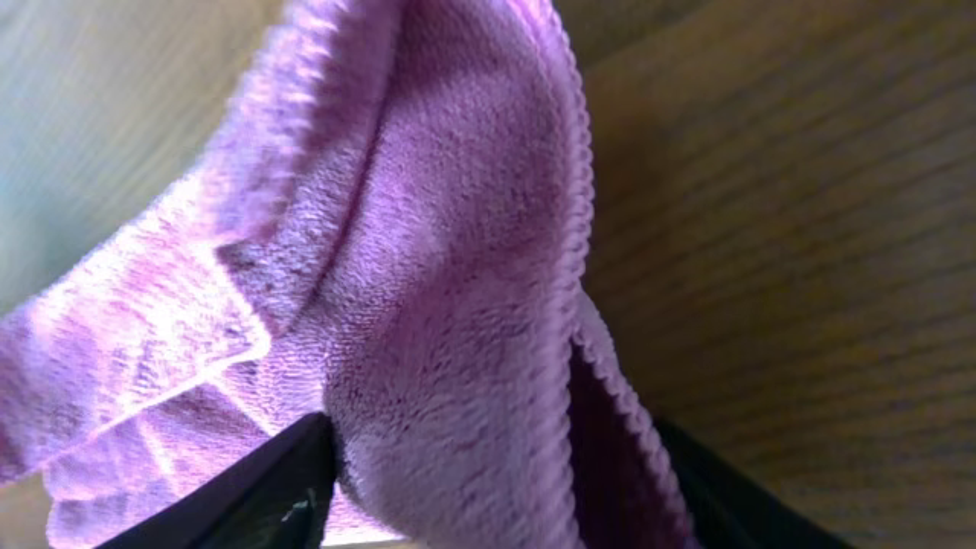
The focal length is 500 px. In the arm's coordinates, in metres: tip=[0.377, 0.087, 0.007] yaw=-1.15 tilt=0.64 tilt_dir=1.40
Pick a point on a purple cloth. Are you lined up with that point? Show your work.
Purple cloth: pixel (340, 279)
Where the gripper would land if it went straight down: (482, 454)
Offset right in the image ≈ -0.042 m
Offset up in the image ≈ 0.031 m
Image right, in the arm's axes = (cos(yaw), sin(yaw)) = (cos(-1.15), sin(-1.15)) = (0.408, -0.913)
Image up, in the arm's axes = (-sin(yaw), cos(yaw)) = (0.913, 0.408)
Move = offset right · image right + offset up · image up = -0.042 · (0.408, -0.913) + 0.031 · (0.913, 0.408) = (0.011, 0.051) m
New position = tip + move = (0.377, 0.087) + (0.011, 0.051) = (0.388, 0.138) m
Length of the move = √(0.011² + 0.051²) = 0.052 m
Lined up (within 0.02 m)? 0.052 ≥ 0.02, so no
